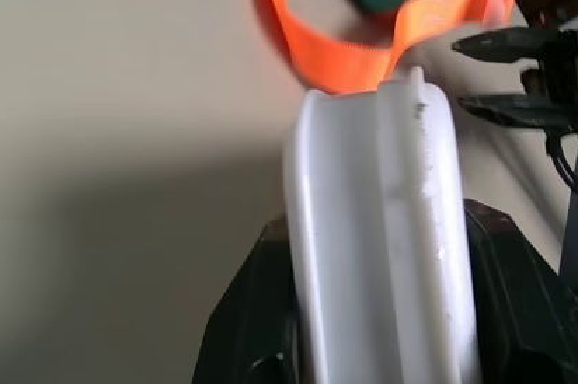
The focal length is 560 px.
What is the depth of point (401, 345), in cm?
8.2
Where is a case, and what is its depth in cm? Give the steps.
Location: (379, 266)
Endpoints: (293, 270), (468, 250)
Size in the image = √((468 - 293)² + (270 - 250)²) = 176 px
Real size ≈ 2.7 cm
Distance from the camera = focal length · real size / size in the image = 560 · 2.7 / 176 = 8.6 cm
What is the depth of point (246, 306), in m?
0.085
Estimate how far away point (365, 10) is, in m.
0.325
